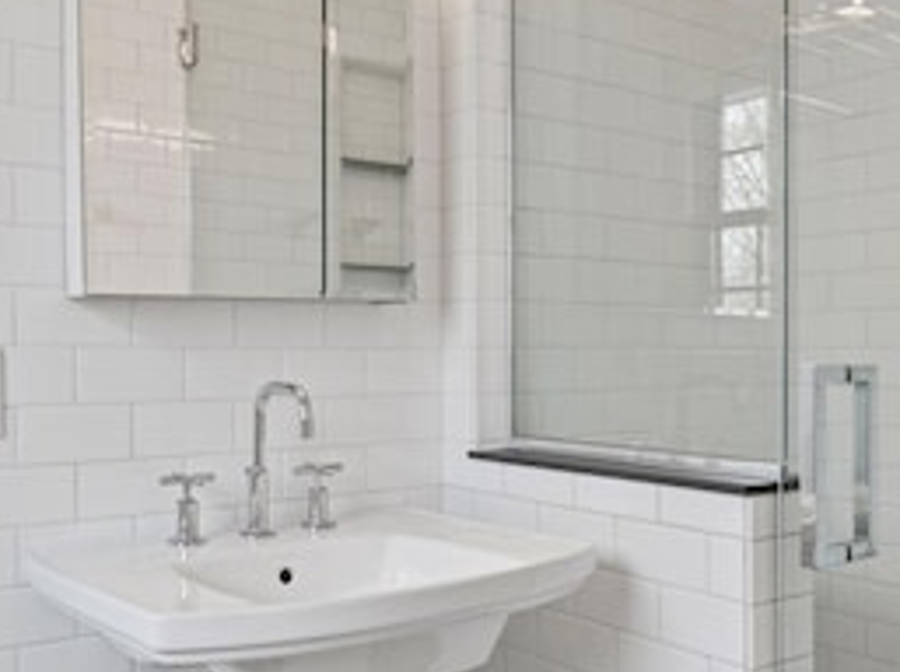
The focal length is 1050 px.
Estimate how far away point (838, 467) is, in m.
1.555
